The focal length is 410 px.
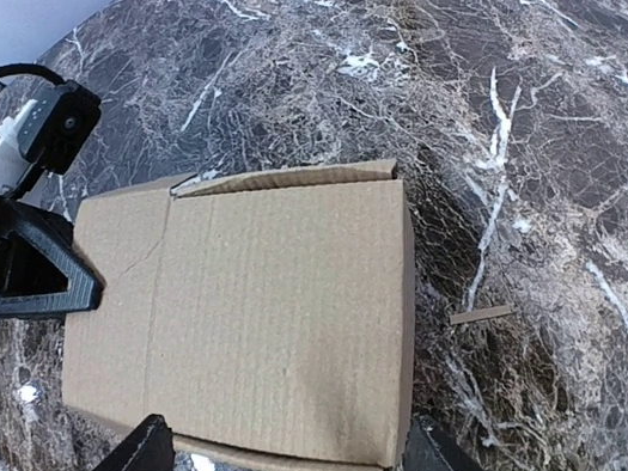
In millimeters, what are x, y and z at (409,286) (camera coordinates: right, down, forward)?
(36, 19, 151)

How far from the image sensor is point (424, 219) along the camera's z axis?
212 millimetres

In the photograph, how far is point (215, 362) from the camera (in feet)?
0.475

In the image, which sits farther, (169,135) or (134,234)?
(169,135)

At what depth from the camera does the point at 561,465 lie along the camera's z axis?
5.63 inches

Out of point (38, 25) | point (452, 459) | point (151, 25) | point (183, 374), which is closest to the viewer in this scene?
point (452, 459)

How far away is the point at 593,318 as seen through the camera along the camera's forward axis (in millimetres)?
165

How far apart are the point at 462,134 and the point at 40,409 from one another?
339 millimetres

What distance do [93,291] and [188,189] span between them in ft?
0.215

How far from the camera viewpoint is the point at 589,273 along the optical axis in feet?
0.571

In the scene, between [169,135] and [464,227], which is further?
[169,135]

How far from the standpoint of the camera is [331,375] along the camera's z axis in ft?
0.431

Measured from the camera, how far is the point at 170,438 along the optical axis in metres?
0.093

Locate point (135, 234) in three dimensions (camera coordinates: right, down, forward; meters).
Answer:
(-0.081, 0.000, 0.175)

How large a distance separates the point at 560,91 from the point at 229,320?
0.236 m

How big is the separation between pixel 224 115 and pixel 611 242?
266mm

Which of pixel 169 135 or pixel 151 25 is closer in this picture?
pixel 169 135

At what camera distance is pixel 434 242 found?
20.6 cm

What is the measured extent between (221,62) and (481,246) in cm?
25.4

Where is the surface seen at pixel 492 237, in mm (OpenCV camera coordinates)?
(92, 1, 197)

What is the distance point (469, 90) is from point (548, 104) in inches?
2.04

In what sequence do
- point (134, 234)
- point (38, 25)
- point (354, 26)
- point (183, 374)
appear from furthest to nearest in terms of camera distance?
point (38, 25) > point (354, 26) > point (134, 234) > point (183, 374)

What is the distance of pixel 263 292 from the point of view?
14.9 cm
